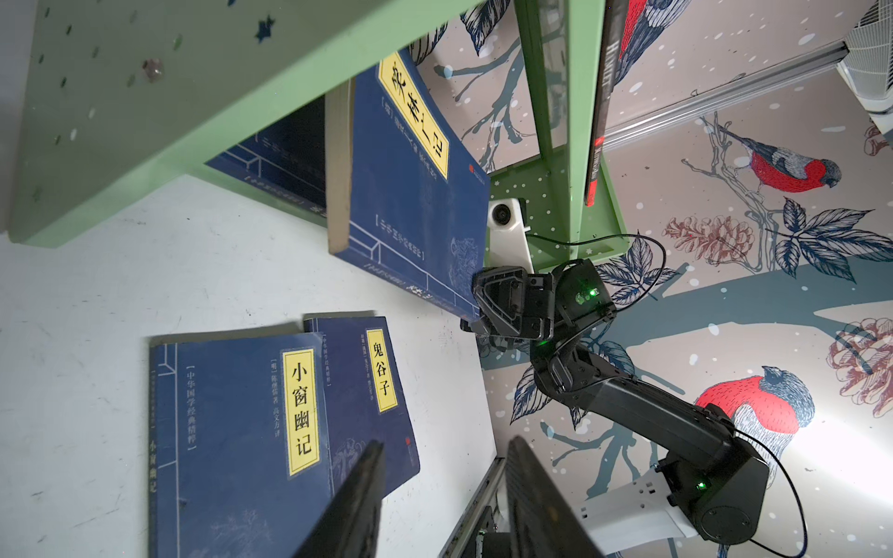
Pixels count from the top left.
Q1. Tell me how to nudge the arm so it's aiming right at the navy book at (x=407, y=184).
A1. left: 1.8 centimeters; up: 5.2 centimeters

Q2. Approach-axis distance from fingertips to the navy book at (x=407, y=184), please.
A2. 10.6 centimeters

Q3. distance camera the yellow label at (x=299, y=375)
A3. 27.9 centimeters

Q4. State the lateral offset of the yellow label at (x=299, y=375) with respect to the gripper tips.
A4. left: 12.7 centimeters

